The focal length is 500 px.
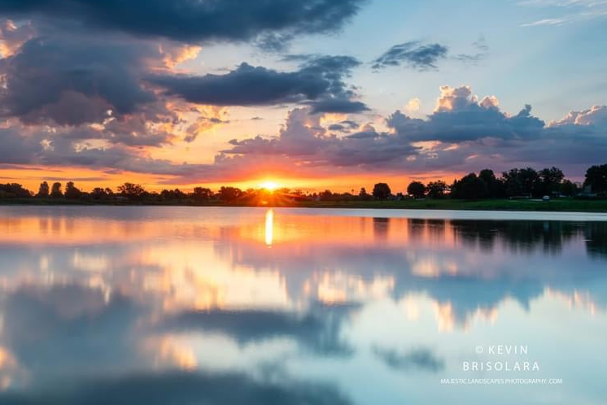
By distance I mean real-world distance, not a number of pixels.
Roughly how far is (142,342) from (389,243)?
997 inches

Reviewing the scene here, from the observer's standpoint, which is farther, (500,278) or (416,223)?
(416,223)

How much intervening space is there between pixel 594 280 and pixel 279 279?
1225 cm

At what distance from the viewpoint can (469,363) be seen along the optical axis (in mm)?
9964

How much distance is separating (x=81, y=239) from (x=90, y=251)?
8.07 metres

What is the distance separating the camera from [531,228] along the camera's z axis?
52.8m

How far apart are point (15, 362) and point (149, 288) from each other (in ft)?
24.1

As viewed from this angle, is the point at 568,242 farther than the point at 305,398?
Yes

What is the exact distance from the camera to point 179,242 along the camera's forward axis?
3210 centimetres

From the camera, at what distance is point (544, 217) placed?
81189 millimetres

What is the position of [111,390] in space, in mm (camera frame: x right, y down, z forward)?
(-3057, 2994, 7714)

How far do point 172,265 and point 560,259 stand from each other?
19316mm

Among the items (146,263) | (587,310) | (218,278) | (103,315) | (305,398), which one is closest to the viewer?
(305,398)

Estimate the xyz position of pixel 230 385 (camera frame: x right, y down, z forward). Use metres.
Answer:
(-1.20, 3.00, 8.08)

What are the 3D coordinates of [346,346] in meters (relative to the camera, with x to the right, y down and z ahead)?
(0.89, 3.04, 10.62)

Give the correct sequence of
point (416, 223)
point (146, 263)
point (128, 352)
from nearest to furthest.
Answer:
1. point (128, 352)
2. point (146, 263)
3. point (416, 223)

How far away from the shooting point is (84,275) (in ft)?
60.1

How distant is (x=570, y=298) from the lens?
16.6 meters

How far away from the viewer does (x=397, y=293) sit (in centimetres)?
1626

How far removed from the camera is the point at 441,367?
9.67 meters

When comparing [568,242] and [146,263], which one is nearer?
[146,263]

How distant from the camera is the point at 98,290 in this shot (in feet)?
51.0

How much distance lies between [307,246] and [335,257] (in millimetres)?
6410
